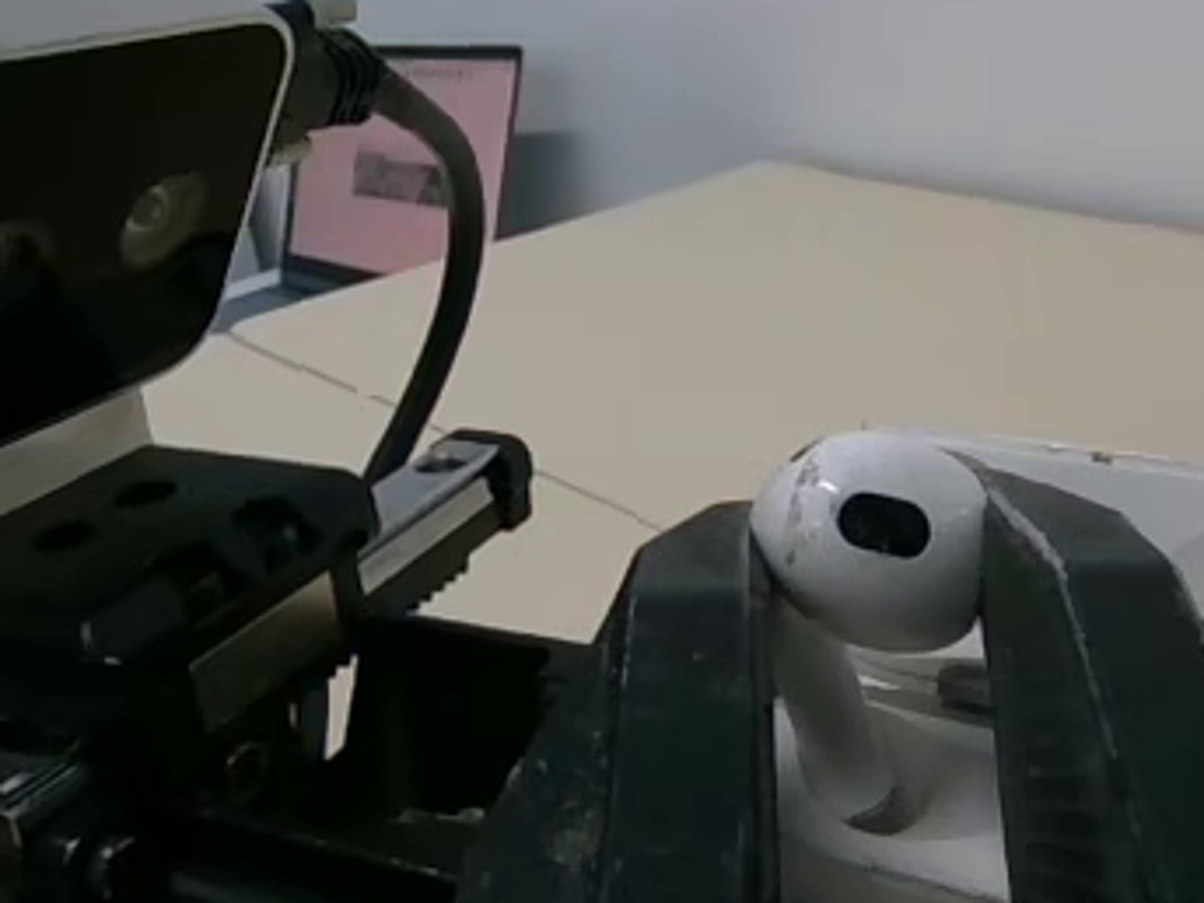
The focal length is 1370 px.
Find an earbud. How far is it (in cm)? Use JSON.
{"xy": [869, 519], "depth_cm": 9.1}
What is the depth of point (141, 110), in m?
0.112
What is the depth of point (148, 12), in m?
0.111
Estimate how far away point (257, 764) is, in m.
0.126
